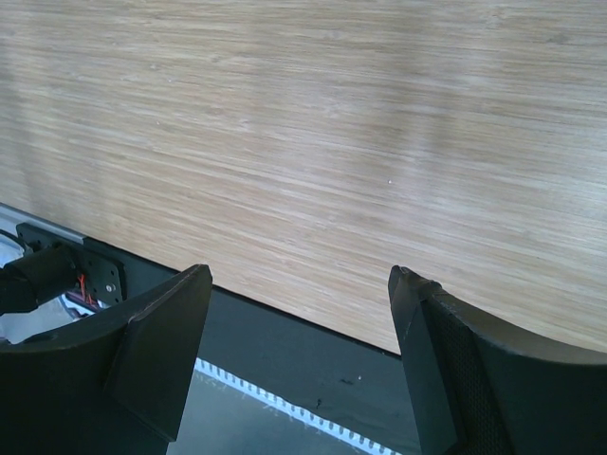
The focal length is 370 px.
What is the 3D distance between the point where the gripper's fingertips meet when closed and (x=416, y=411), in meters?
0.065

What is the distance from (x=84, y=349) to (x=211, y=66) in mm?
278

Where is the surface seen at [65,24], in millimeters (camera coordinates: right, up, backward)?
(-226, 192, -347)

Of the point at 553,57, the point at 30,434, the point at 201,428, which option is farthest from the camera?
the point at 201,428

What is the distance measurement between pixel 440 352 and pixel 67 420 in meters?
0.081

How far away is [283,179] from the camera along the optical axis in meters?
0.304

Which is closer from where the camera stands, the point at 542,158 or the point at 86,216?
the point at 542,158

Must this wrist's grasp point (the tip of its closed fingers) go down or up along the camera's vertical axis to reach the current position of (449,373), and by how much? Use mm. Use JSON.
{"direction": "down", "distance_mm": 17}

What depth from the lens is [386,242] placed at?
0.283 m

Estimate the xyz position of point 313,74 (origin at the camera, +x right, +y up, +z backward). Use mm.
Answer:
(6, 108, -262)

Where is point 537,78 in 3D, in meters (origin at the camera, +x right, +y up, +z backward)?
(0.131, 0.084, -0.206)

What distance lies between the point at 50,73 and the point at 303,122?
11.56 inches

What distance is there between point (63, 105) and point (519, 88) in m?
0.423

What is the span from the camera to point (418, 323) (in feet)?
0.366

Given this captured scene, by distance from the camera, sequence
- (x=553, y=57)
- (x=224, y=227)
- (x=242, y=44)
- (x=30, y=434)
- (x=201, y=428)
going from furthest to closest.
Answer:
(x=201, y=428) > (x=224, y=227) > (x=242, y=44) > (x=553, y=57) > (x=30, y=434)

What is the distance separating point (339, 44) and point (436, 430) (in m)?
0.232

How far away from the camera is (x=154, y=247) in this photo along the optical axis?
407mm

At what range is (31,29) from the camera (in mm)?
370

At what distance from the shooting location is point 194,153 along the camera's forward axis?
1.098 feet

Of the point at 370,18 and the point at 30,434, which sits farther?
the point at 370,18

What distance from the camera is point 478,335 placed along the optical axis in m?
0.078

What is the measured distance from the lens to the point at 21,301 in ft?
1.330

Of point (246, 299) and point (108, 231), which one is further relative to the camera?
point (108, 231)

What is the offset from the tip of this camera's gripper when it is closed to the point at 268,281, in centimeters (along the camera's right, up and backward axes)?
(-3.1, -3.3, -20.1)

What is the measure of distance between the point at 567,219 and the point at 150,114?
340mm

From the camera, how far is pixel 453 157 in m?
0.241

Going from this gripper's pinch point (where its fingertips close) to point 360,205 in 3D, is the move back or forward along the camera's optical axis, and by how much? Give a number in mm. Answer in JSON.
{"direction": "forward", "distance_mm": 133}
